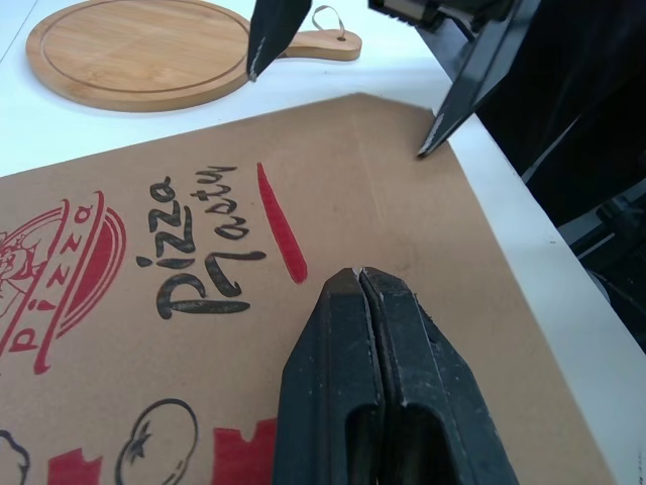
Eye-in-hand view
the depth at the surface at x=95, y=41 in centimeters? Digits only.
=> 30.6
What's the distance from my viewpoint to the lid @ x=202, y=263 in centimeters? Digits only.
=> 12.0
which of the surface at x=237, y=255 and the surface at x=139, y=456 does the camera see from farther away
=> surface at x=237, y=255
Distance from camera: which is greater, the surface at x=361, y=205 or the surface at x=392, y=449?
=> surface at x=361, y=205
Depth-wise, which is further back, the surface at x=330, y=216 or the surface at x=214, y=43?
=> surface at x=214, y=43
